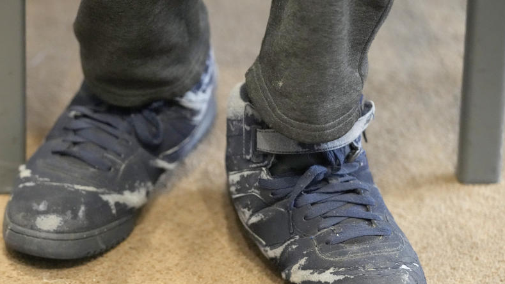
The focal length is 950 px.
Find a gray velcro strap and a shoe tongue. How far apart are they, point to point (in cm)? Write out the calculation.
Gray velcro strap: pixel (295, 146), depth ≈ 76.4 cm
Shoe tongue: pixel (306, 161), depth ≈ 77.9 cm
Offset across the image ≈ 1.5 cm
Depth offset = 77.9 - 76.4 = 1.5 cm
Distance = √(offset across the image² + depth offset²) = √(1.5² + 1.5²) = 2.1 cm
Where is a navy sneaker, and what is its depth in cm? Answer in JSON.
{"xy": [328, 233], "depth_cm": 75.0}
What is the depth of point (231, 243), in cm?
83.9
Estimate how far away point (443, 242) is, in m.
0.83
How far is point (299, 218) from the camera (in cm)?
76.8
